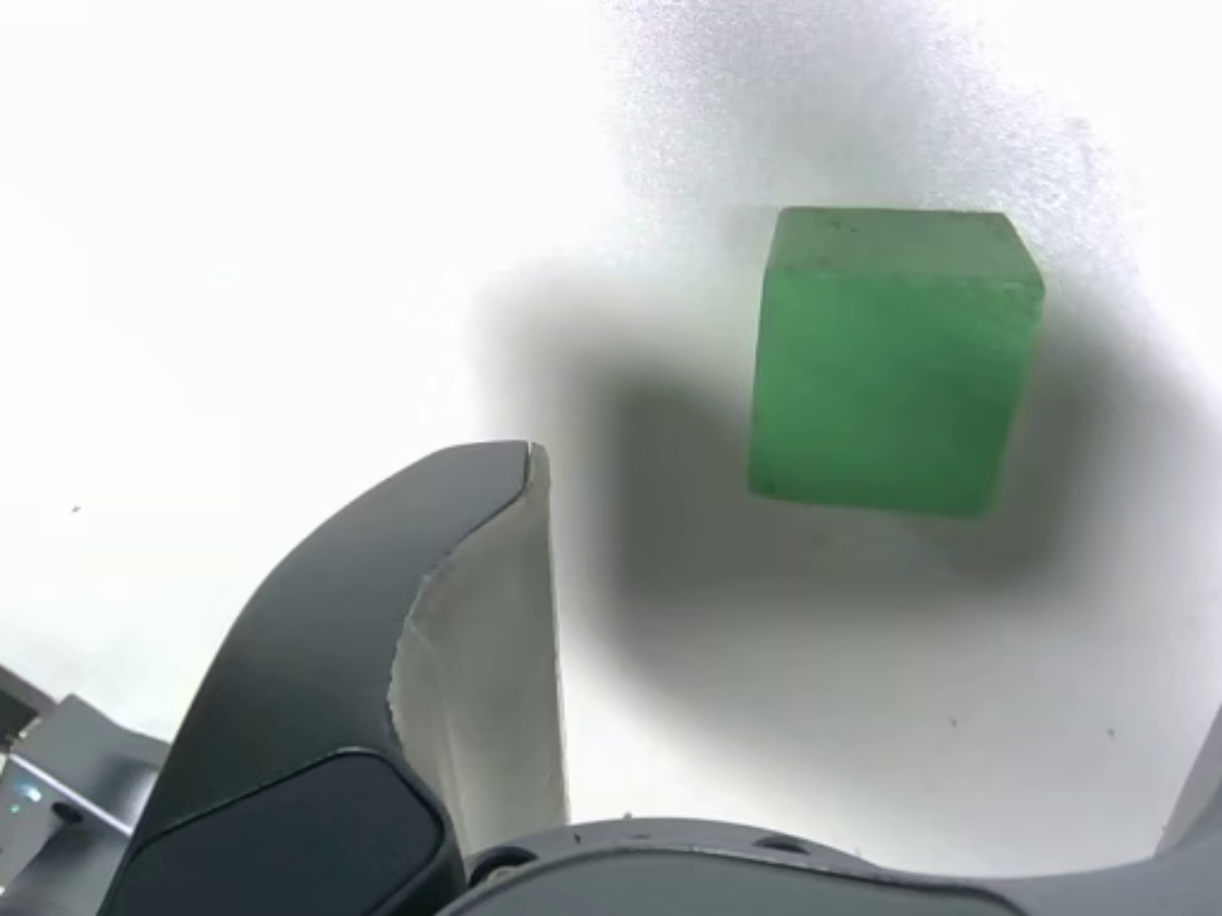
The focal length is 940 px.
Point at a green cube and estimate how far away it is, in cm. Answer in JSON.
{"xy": [897, 328], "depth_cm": 13.9}
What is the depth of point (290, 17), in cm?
17.8
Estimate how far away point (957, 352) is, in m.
0.139
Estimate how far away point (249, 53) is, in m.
0.184
